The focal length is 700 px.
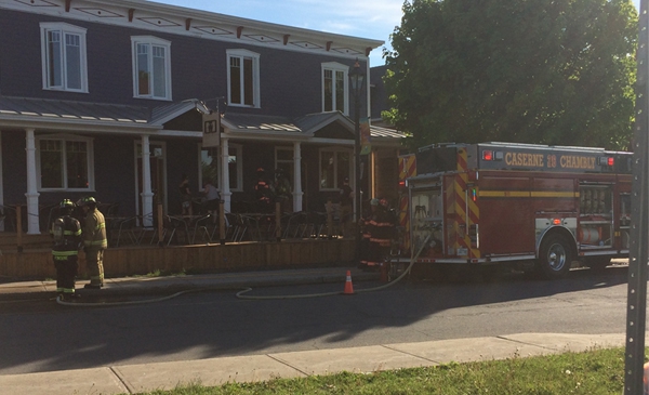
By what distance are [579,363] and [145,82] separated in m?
18.2

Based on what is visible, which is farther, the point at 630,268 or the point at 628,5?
the point at 628,5

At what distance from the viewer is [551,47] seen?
20328 mm

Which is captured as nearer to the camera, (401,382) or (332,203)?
(401,382)

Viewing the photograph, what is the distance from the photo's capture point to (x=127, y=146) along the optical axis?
2188 cm

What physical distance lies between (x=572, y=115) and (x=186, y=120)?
11.4m

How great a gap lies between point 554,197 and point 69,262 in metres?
10.4

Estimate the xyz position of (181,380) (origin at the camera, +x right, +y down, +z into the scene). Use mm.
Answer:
(-1354, 1727, 6586)

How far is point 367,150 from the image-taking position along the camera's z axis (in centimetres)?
1734

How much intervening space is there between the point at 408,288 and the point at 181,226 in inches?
260

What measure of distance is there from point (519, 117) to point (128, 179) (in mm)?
12288

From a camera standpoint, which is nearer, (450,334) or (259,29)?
(450,334)

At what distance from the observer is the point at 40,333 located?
9531 mm

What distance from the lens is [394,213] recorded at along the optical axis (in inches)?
651

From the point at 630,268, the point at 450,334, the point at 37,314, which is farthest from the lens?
the point at 37,314

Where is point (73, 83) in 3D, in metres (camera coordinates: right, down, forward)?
(-7.49, -3.38, 20.77)

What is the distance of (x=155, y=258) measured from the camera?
16531 mm

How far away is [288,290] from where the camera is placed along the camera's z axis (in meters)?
14.4

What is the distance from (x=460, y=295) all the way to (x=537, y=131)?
966cm

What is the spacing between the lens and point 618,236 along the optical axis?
16.9 meters

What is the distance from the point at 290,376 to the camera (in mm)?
6730

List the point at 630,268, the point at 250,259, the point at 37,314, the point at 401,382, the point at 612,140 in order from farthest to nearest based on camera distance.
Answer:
1. the point at 612,140
2. the point at 250,259
3. the point at 37,314
4. the point at 401,382
5. the point at 630,268

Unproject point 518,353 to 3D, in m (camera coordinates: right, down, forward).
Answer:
(2.17, 1.74, 7.78)
